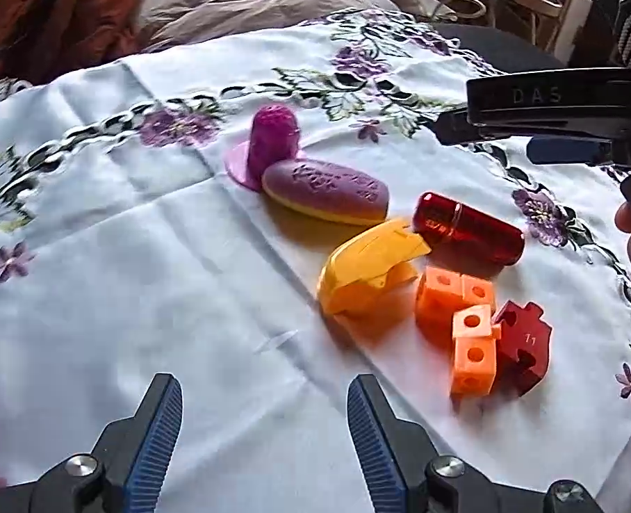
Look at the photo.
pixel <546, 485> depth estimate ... 16.3 cm.
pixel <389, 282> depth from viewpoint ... 22.0 cm.
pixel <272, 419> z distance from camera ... 16.9 cm.
